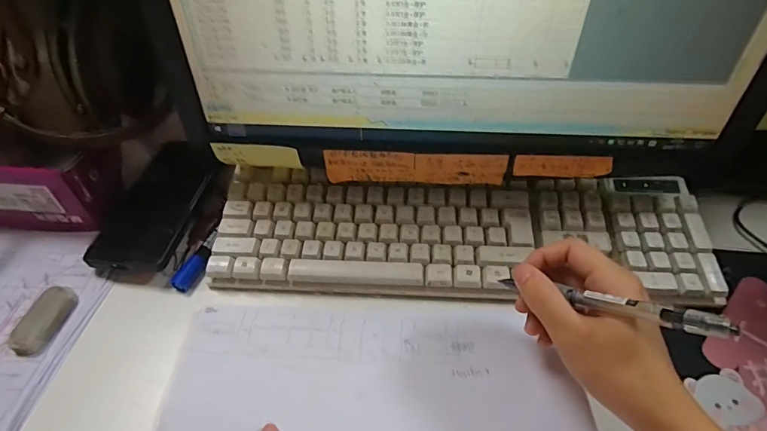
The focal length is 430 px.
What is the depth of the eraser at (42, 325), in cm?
35.9
